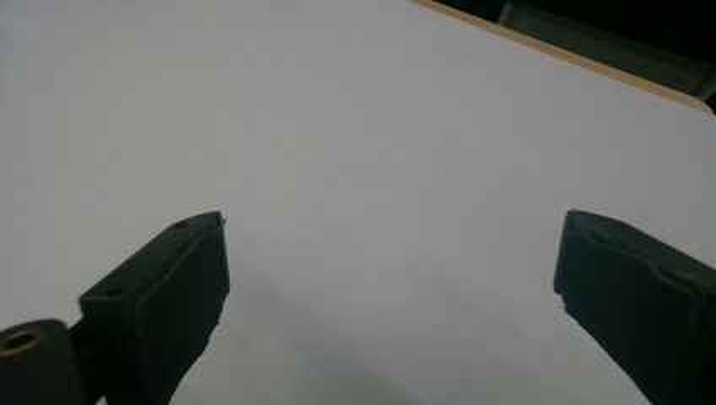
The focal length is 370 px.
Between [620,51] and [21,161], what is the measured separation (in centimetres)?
182.6

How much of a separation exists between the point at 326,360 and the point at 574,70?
35.5 cm

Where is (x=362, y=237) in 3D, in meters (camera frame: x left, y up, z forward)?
(-0.002, -0.016, 0.167)

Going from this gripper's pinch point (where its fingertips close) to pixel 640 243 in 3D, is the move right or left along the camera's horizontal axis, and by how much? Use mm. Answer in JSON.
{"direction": "right", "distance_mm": 48}

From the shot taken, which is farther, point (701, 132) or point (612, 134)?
point (701, 132)

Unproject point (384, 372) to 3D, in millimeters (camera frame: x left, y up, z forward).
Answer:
(-9, -60, 129)

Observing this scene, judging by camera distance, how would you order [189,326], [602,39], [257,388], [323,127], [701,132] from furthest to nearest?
[602,39], [701,132], [323,127], [257,388], [189,326]

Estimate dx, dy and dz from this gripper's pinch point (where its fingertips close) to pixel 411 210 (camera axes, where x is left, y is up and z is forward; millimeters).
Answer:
(-18, 3, 72)

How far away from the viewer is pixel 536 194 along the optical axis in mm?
209

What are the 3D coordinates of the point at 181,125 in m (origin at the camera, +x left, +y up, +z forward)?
(0.095, 0.041, 0.198)

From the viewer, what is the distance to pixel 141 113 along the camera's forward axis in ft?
0.652

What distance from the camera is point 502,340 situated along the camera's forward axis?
14.5 cm

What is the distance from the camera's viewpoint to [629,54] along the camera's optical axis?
1.420m

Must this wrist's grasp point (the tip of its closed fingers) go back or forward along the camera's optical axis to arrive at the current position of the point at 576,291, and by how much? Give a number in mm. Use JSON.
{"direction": "back", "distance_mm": 28}

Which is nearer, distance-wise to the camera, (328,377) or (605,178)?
(328,377)

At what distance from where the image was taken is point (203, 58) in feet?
0.814

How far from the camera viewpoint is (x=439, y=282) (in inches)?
6.23

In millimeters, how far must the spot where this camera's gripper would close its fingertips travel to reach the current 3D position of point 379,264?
51

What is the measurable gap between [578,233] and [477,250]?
0.092m

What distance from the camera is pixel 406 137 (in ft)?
0.741

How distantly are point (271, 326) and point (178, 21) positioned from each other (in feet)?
0.848

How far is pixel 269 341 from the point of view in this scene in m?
0.128

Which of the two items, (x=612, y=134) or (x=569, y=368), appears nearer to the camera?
(x=569, y=368)

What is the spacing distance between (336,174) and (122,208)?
9.8 centimetres

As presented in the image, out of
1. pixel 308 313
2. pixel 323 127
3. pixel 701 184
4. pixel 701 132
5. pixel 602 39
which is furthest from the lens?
pixel 602 39

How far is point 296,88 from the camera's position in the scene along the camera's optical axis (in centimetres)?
24.2

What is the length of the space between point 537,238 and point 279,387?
0.141 metres
